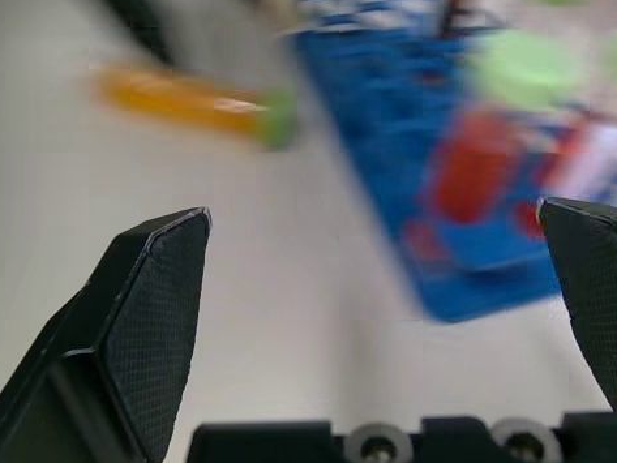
Query: Distance from camera: which is greater, the surface at 551,44 or the surface at 337,403?
Result: the surface at 337,403
Query: How far is it from the surface at 497,121 over to the surface at 487,196? Measure in meters. No need to be exact.
Result: 0.03 m
Query: The surface at 487,196 is it farther from camera than the surface at 358,254?
Result: no
Query: what depth is the surface at 492,166 at
Measure in meters. No need to be exact.
Result: 0.19 m
Query: Of the two, the surface at 497,121 and the surface at 85,309, which one is farther back?
Result: the surface at 497,121
Query: Q: distance between the surface at 358,254 and the surface at 337,403? Measure in meters. No need to be exact.
Result: 0.08 m
Query: Measure how far the surface at 551,44 and the surface at 492,166 are from each other. Measure in meters. No need to be exact.
Result: 0.05 m
